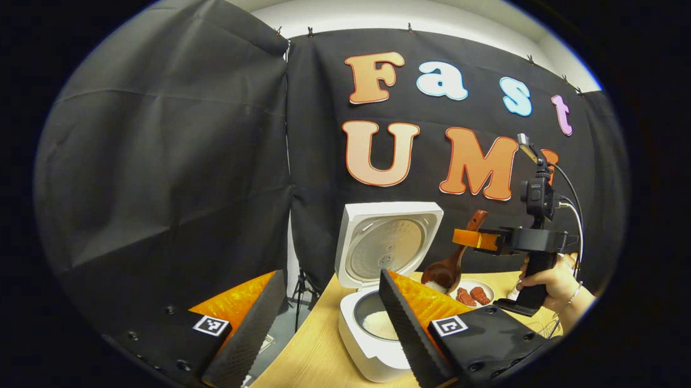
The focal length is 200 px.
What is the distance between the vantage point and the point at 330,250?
100.8 centimetres

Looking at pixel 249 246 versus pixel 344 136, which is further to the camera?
pixel 344 136

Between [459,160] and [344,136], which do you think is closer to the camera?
[459,160]

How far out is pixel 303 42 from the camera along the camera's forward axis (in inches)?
31.59

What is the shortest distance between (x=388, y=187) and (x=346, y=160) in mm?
228

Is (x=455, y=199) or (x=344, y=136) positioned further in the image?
(x=344, y=136)

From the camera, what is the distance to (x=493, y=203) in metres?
0.70

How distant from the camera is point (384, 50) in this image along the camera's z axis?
728 millimetres

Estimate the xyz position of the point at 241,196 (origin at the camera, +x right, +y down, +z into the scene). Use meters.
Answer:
(-0.359, 0.010, 0.623)

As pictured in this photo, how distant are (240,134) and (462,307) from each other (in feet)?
2.44

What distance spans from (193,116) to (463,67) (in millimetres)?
1124

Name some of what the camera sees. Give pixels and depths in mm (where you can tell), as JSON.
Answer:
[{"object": "white rice cooker", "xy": [372, 341]}, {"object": "wooden spoon", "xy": [446, 268], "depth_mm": 311}]

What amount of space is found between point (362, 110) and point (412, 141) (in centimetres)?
27.0

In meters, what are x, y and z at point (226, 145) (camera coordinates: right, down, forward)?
(-0.383, -0.181, 0.544)

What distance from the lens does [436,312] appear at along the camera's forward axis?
82 mm

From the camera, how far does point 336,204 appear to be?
3.099ft

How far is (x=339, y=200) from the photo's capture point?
3.058 ft

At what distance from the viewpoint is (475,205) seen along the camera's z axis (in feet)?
2.39
